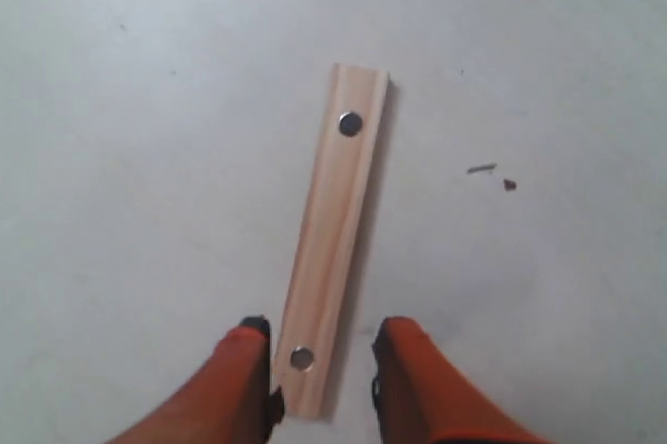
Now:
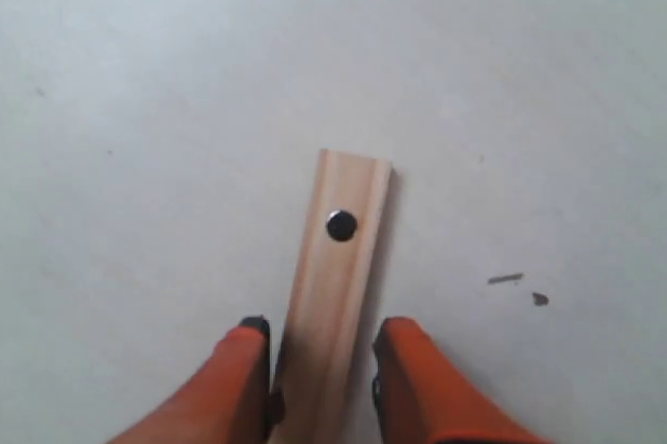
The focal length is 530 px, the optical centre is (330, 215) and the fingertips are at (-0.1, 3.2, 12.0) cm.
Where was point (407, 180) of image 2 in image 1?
[402, 90]
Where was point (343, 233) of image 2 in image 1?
[351, 129]
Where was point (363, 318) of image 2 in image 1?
[365, 207]
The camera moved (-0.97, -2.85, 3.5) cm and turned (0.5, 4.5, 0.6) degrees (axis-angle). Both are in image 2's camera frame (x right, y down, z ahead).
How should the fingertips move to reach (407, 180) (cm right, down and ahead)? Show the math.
Match in image 1: (402, 90)
Lens distortion: small
Corrected for the turn = (402, 90) rotated by (-0.5, -4.5, -0.6) degrees = (359, 95)
Disparity in y = 95 - 180 = -85 px
Pixels from centre = 95 - 215 = -120 px
Depth = (focal length × move down - pixels from centre × move ahead) / disparity = (530 × (-2.85) - (-120) × 3.5) / (-85) = (-1510.5 - (-420)) / (-85) = -1090.5 / (-85) = 12.8 cm
Right of the camera = (x - centre x) × depth / focal length = (407 - 330) × 12.8 / 530 = 1.9 cm
Down from the camera = (y - centre y) × depth / focal length = (180 - 215) × 12.8 / 530 = -0.8 cm
From the fingertips = (right, down, depth) - fingertips = (1.9, -0.8, 12.8) - (-0.1, 3.2, 12.0) = (2.0, -4.0, 0.8) cm
Between the fingers? no
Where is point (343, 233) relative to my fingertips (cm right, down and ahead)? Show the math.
Match in image 1: (351, 129)
Lens distortion: small
Corrected for the turn = (351, 129) rotated by (-0.5, -4.5, -0.6) degrees = (308, 134)
Disparity in y = 134 - 233 = -99 px
Pixels from centre = 134 - 215 = -81 px
Depth = (focal length × move down - pixels from centre × move ahead) / disparity = (530 × (-2.85) - (-81) × 3.5) / (-99) = (-1510.5 - (-283.5)) / (-99) = -1227 / (-99) = 12.4 cm
Right of the camera = (x - centre x) × depth / focal length = (343 - 330) × 12.4 / 530 = 0.3 cm
Down from the camera = (y - centre y) × depth / focal length = (233 - 215) × 12.4 / 530 = 0.4 cm
From the fingertips = (right, down, depth) - fingertips = (0.3, 0.4, 12.4) - (-0.1, 3.2, 12.0) = (0.4, -2.8, 0.4) cm
Between the fingers? no
